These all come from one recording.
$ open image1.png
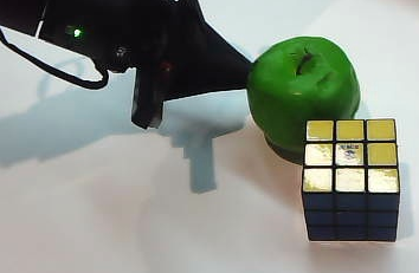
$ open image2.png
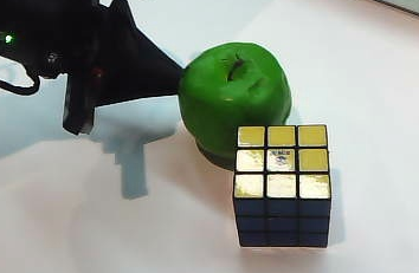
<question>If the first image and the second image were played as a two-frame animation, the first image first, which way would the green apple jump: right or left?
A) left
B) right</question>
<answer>A) left</answer>
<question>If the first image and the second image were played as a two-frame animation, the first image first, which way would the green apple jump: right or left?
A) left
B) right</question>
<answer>A) left</answer>
